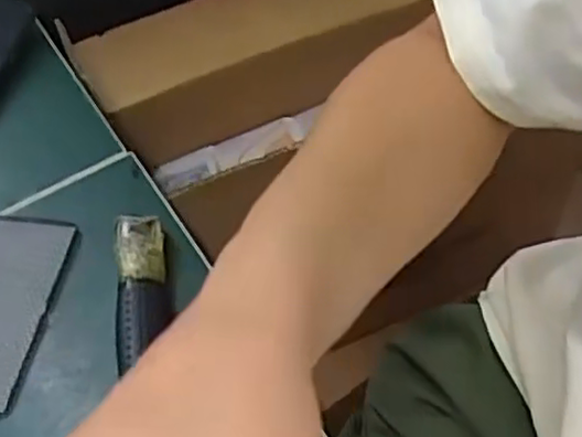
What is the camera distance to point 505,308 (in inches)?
19.96

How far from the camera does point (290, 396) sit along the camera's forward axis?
0.199 metres

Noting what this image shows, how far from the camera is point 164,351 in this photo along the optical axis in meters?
0.200

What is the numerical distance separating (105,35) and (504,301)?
0.664 meters

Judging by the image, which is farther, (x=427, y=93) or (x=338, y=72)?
(x=338, y=72)

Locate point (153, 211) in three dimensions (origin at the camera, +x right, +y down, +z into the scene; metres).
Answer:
(-0.080, -0.005, 0.429)

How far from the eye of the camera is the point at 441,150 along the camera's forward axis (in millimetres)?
349

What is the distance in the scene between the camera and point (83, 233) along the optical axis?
0.422 meters

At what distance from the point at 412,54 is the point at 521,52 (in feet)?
0.171

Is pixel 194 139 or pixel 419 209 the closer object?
pixel 419 209

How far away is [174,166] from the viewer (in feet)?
3.215

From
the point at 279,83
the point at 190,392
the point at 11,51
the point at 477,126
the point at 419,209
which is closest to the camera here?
the point at 190,392

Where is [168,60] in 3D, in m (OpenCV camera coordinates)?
(-0.175, -0.225, 1.032)

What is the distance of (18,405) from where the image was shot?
1.203 ft

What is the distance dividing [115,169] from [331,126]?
0.640ft

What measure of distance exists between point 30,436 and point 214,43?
787 millimetres

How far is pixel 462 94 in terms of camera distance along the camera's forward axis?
364 mm

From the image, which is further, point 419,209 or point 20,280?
point 20,280

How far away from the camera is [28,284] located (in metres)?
0.402

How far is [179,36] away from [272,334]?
87.4 cm

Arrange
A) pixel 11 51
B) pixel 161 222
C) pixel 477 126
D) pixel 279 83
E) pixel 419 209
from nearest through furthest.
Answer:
pixel 419 209, pixel 477 126, pixel 161 222, pixel 11 51, pixel 279 83

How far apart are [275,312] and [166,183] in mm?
789

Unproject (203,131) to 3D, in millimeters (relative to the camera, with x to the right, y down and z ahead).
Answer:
(-117, -116, 977)
